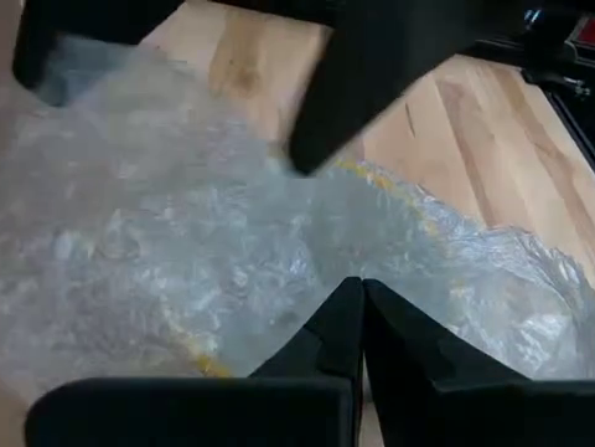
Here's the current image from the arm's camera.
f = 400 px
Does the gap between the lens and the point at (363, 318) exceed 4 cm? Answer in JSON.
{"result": true}
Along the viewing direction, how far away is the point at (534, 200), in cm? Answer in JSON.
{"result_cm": 27.7}
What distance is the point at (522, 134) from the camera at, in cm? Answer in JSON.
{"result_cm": 32.7}
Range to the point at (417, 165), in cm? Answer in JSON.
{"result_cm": 27.9}
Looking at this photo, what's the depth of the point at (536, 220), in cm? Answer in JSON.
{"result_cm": 26.5}
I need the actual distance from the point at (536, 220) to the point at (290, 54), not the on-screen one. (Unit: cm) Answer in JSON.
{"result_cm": 23.2}
